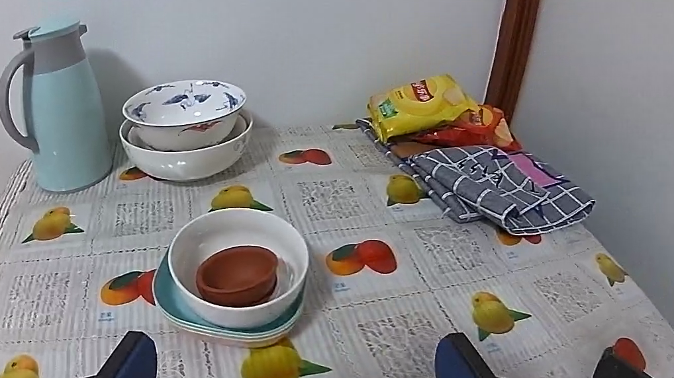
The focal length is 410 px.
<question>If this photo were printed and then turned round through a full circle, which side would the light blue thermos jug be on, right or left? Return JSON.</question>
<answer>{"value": "left"}</answer>
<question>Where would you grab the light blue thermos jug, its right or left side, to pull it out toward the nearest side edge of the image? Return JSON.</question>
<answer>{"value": "left"}</answer>
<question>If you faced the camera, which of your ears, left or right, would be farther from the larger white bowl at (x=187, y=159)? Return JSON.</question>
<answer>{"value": "left"}</answer>
